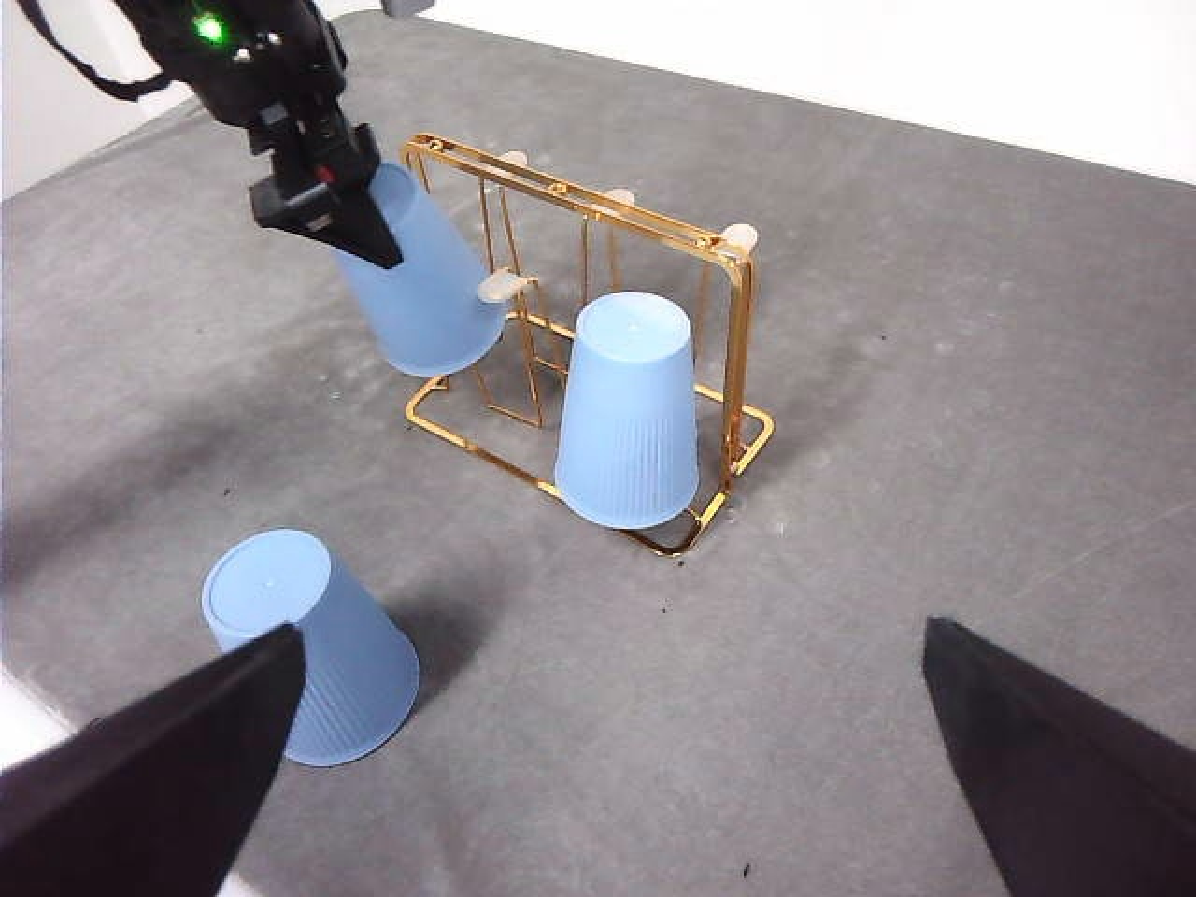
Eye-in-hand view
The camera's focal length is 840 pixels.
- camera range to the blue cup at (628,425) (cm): 40.2
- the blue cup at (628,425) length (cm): 12.0
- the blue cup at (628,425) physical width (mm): 64
